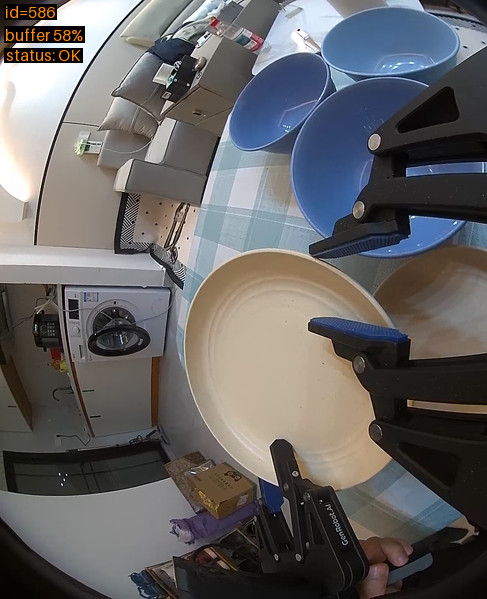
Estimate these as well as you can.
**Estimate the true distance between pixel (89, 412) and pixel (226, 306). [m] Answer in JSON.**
{"answer_m": 2.42}

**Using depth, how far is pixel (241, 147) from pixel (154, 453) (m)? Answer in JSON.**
{"answer_m": 2.78}

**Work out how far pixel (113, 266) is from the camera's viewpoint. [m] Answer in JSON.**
{"answer_m": 1.36}

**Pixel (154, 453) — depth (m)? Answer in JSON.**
{"answer_m": 1.83}

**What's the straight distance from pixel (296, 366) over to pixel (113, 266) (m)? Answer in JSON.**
{"answer_m": 1.60}

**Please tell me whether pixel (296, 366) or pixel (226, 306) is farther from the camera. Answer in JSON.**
{"answer": "pixel (226, 306)"}

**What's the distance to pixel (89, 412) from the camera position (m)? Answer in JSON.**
{"answer_m": 1.53}

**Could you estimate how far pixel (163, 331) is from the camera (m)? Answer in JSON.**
{"answer_m": 1.72}

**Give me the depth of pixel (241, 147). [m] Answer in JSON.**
{"answer_m": 0.25}

